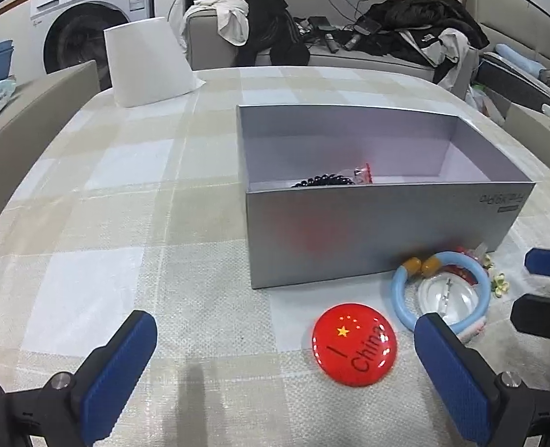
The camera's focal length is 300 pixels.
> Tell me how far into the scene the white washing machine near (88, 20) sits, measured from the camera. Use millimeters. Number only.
874
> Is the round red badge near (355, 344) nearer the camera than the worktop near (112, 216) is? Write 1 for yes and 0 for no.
1
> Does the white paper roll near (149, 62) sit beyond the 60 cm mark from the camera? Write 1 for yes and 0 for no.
0
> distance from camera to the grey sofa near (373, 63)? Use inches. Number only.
43.1
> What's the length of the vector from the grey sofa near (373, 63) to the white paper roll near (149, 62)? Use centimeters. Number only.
106.0
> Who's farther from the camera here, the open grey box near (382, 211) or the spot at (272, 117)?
spot at (272, 117)
